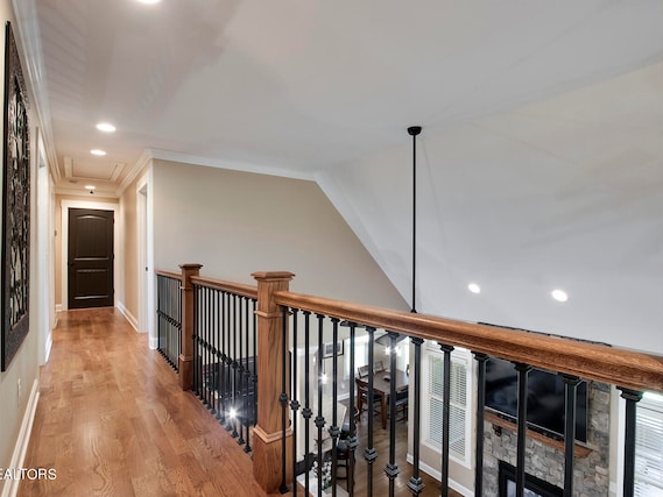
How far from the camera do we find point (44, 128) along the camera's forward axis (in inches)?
132

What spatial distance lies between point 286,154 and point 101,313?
457cm

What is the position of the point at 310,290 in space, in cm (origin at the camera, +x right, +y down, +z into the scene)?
(-35, 69, 588)

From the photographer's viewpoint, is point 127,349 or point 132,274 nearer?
point 127,349

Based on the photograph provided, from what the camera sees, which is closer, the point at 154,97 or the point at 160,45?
the point at 160,45

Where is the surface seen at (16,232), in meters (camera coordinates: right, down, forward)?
(-1.60, -0.08, 1.78)

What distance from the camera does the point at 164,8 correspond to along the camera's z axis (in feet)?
6.00

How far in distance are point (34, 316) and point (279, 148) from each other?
2.88 meters

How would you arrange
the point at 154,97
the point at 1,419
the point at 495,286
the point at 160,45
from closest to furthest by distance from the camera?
1. the point at 1,419
2. the point at 160,45
3. the point at 154,97
4. the point at 495,286

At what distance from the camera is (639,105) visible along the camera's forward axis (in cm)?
254

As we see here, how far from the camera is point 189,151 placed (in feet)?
14.5

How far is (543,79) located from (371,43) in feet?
4.24

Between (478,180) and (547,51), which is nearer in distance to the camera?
(547,51)

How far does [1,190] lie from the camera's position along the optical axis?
1.44 metres

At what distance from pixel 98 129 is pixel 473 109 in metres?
3.63

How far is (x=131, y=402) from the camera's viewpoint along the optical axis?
8.66ft

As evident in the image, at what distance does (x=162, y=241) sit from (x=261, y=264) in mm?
1394

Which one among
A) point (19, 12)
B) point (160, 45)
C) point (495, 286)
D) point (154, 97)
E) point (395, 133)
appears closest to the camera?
point (19, 12)

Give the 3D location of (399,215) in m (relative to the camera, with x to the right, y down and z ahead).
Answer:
(0.98, -0.48, 5.26)

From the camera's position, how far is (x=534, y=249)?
4268mm

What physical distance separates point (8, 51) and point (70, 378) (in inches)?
105

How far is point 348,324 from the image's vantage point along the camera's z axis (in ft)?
4.22

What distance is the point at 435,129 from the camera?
11.6 ft
